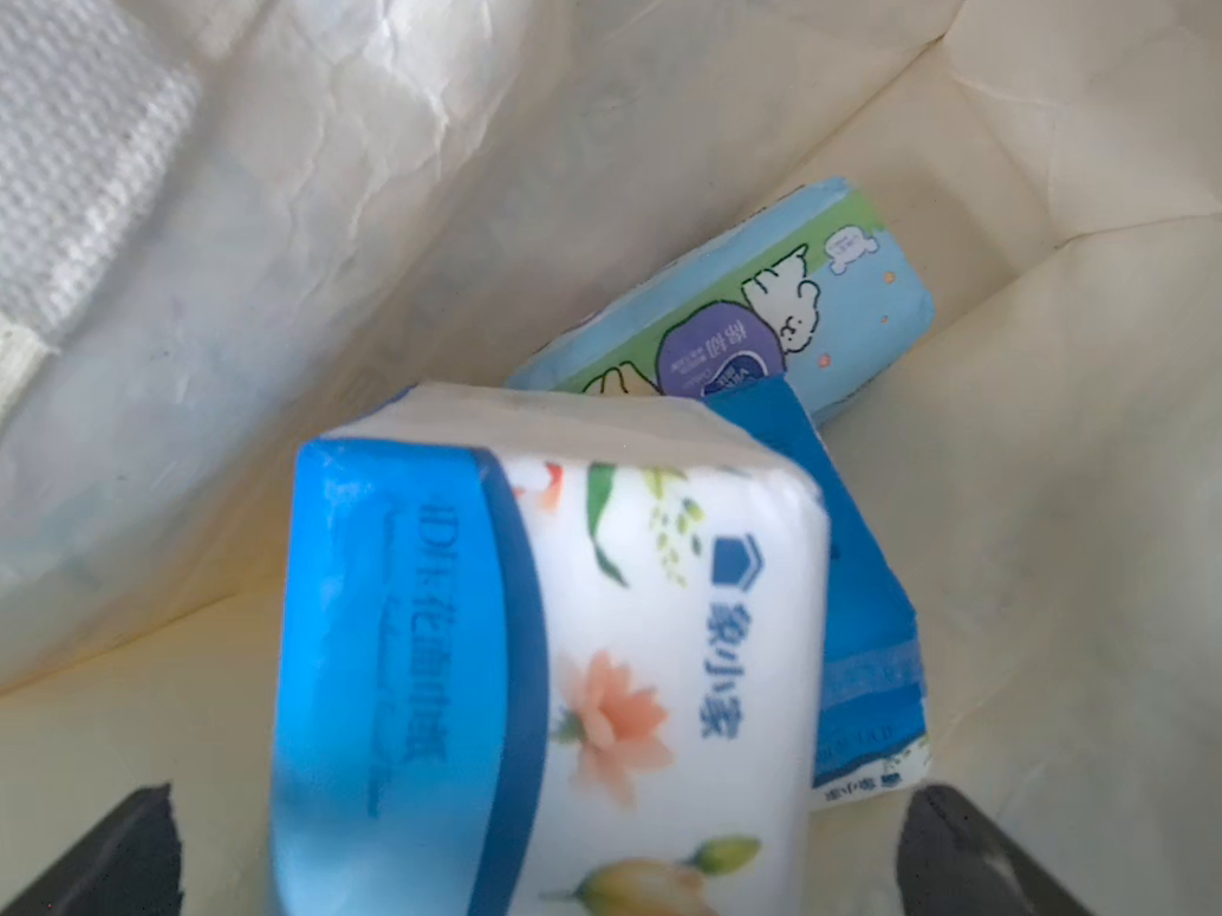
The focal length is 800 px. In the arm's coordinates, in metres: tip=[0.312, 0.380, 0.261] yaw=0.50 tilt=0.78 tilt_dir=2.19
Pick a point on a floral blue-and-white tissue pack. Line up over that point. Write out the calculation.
Floral blue-and-white tissue pack: at (539, 728)
Going straight down, the gripper lands at: (548, 835)
Offset right in the picture ≈ 0.000 m
Offset up in the picture ≈ 0.013 m
Picture right, in the arm's axes = (cos(yaw), sin(yaw)) = (cos(0.50), sin(0.50)) = (0.878, 0.479)
Picture up, in the arm's axes = (-sin(yaw), cos(yaw)) = (-0.479, 0.878)
Move = offset right * picture right + offset up * picture up = 0.000 * (0.878, 0.479) + 0.013 * (-0.479, 0.878) = (-0.006, 0.011) m
Goal = tip + move = (0.312, 0.380) + (-0.006, 0.011) = (0.306, 0.391) m
Distance to move = sqrt((-0.006)^2 + 0.011^2) = 0.013 m
Lined up before the move (within 0.02 m)? 0.013 < 0.02, so yes
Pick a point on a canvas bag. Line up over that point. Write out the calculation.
Canvas bag: at (1154, 54)
Going straight down, the gripper lands at: (548, 835)
Offset right in the picture ≈ 0.176 m
Offset up in the picture ≈ 0.188 m
Picture right, in the arm's axes = (cos(yaw), sin(yaw)) = (cos(0.50), sin(0.50)) = (0.878, 0.479)
Picture up, in the arm's axes = (-sin(yaw), cos(yaw)) = (-0.479, 0.878)
Move = offset right * picture right + offset up * picture up = 0.176 * (0.878, 0.479) + 0.188 * (-0.479, 0.878) = (0.064, 0.249) m
Goal = tip + move = (0.312, 0.380) + (0.064, 0.249) = (0.376, 0.629) m
Distance to move = sqrt(0.064^2 + 0.249^2) = 0.257 m
Lined up before the move (within 0.02 m)? 0.257 >= 0.02, so no
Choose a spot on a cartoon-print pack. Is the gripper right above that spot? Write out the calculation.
Cartoon-print pack: at (758, 314)
Going straight down, the gripper lands at: (548, 835)
Offset right in the picture ≈ 0.054 m
Offset up in the picture ≈ 0.123 m
Picture right, in the arm's axes = (cos(yaw), sin(yaw)) = (cos(0.50), sin(0.50)) = (0.878, 0.479)
Picture up, in the arm's axes = (-sin(yaw), cos(yaw)) = (-0.479, 0.878)
Move = offset right * picture right + offset up * picture up = 0.054 * (0.878, 0.479) + 0.123 * (-0.479, 0.878) = (-0.012, 0.134) m
Goal = tip + move = (0.312, 0.380) + (-0.012, 0.134) = (0.300, 0.514) m
Distance to move = sqrt((-0.012)^2 + 0.134^2) = 0.135 m
Lined up (within 0.02 m)? 0.135 >= 0.02, so no
